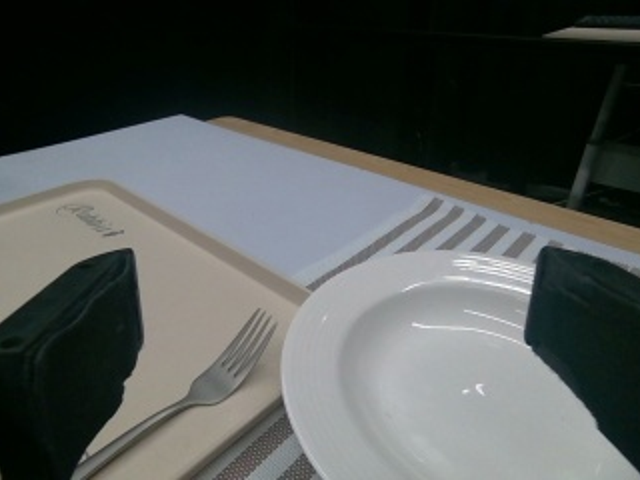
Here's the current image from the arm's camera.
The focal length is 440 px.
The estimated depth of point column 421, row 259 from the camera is 30.3 cm.
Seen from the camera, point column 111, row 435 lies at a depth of 21.5 cm.
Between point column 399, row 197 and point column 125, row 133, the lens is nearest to point column 399, row 197.
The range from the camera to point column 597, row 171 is 152.8 cm.
